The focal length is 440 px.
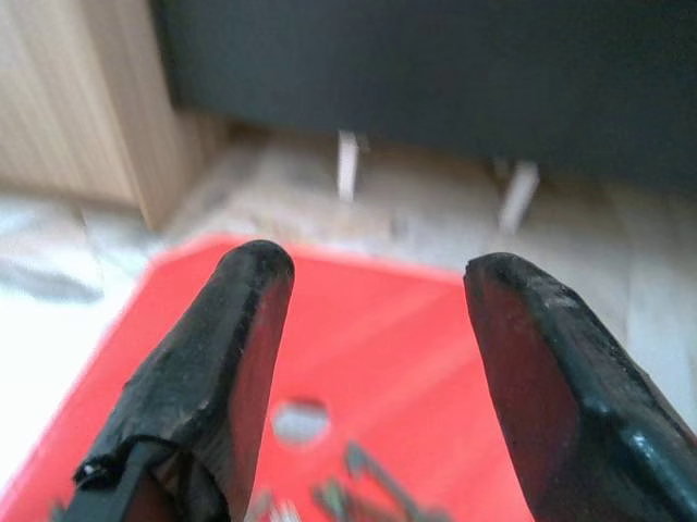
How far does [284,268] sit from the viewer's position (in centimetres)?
9.4

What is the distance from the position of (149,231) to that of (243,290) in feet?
3.232

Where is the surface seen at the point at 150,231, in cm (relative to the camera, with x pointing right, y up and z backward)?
(-42.1, 5.3, -96.3)

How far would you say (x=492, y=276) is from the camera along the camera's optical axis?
3.48 inches

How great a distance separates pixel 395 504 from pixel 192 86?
34.28 inches

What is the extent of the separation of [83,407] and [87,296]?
0.689m

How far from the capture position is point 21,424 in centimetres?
67.3

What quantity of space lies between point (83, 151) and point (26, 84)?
5.22 inches

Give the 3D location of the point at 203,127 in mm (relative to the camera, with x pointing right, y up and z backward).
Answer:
(-336, 307, -1056)

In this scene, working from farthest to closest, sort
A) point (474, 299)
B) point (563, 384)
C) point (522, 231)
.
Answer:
point (522, 231) > point (474, 299) > point (563, 384)

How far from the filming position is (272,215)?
103.4cm

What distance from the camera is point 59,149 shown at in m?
0.835

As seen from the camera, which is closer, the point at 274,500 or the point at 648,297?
the point at 274,500

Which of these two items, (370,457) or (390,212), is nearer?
(370,457)

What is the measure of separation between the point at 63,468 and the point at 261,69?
2.511 feet

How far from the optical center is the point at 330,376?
264 mm

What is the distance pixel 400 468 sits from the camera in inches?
8.91

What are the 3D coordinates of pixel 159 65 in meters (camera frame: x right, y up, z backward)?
(-0.354, 0.367, -0.848)

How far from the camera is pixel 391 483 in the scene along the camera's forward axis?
220 millimetres

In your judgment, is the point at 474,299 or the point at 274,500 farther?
the point at 274,500

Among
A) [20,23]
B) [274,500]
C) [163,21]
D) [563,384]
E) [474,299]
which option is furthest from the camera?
[163,21]

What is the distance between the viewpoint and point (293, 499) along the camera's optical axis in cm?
21.3

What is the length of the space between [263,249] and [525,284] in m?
0.050
